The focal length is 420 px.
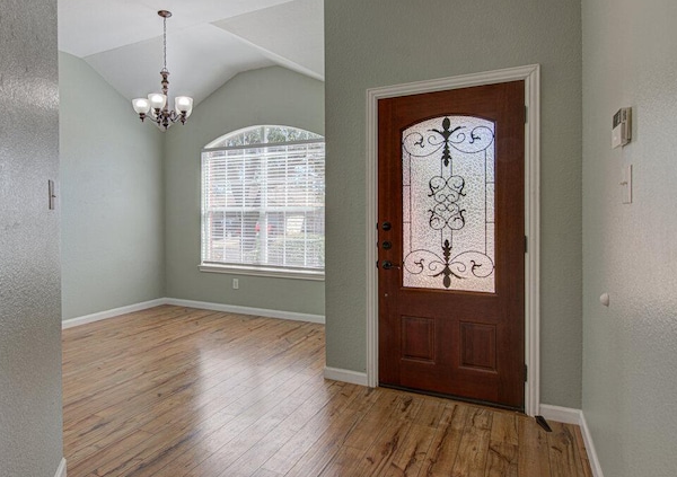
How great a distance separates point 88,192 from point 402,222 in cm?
407

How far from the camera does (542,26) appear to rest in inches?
102

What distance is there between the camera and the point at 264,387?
3086 mm

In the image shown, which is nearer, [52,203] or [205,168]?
[52,203]

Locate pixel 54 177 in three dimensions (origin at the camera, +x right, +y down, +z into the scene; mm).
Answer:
(-1280, -274, 1876)

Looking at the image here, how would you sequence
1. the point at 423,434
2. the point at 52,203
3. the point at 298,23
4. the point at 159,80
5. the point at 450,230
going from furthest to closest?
the point at 159,80, the point at 298,23, the point at 450,230, the point at 423,434, the point at 52,203

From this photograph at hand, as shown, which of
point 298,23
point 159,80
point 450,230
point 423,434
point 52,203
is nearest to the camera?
point 52,203

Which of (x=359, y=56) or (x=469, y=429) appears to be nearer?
(x=469, y=429)

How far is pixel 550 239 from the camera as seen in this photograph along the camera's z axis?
2.58m

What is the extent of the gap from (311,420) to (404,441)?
596mm

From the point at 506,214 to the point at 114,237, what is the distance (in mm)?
4839

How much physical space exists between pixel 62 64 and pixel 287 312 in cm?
383

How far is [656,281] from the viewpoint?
3.97ft

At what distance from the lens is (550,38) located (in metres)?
2.57

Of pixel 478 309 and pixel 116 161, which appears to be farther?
pixel 116 161

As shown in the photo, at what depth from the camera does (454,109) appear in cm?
282

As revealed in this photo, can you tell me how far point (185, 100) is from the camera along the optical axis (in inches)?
165

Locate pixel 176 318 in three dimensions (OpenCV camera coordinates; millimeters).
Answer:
(-2054, 1018, 5252)

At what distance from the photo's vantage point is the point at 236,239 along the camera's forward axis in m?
5.70

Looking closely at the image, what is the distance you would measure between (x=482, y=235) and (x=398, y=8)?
171 centimetres

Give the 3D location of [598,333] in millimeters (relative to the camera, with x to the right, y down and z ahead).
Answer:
(1278, 466, 2033)

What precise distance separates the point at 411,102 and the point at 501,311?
157cm

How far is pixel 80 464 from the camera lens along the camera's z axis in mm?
2096
